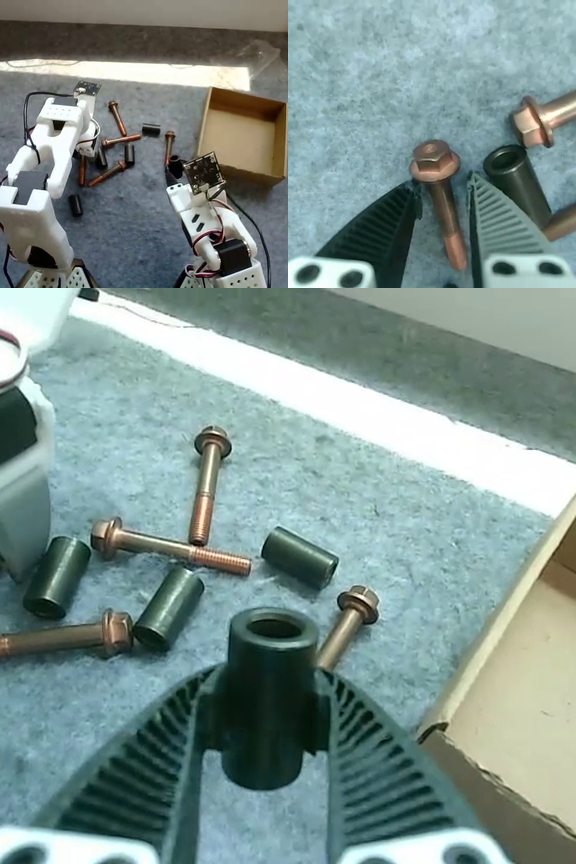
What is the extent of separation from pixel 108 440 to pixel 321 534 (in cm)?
13.3

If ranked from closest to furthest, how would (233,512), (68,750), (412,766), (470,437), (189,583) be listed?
(412,766)
(68,750)
(189,583)
(233,512)
(470,437)

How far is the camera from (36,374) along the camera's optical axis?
33.8 cm

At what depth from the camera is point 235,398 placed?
1.136 ft

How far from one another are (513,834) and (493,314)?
37.0cm

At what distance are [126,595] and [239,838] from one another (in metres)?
0.12

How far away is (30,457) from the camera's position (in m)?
0.20

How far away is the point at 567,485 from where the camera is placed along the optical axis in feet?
1.08

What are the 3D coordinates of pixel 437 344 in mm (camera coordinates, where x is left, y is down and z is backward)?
(-114, -176, -412)

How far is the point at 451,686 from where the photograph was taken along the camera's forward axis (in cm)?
18.8

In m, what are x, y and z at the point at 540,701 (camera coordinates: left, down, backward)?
(-0.111, 0.055, -0.237)

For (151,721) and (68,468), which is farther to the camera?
(68,468)

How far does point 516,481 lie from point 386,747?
275 millimetres

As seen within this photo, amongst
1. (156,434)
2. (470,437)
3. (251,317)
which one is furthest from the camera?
(251,317)

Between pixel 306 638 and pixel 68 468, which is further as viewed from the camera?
pixel 68 468

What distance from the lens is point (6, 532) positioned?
211 millimetres

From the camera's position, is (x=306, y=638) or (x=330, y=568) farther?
(x=330, y=568)

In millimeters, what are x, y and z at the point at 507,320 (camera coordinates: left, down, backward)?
(-164, -192, -405)

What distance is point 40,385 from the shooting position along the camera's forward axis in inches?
13.05

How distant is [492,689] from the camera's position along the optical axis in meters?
0.24

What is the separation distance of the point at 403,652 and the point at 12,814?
166mm

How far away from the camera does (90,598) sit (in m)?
0.25

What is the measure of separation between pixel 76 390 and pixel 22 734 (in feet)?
0.71
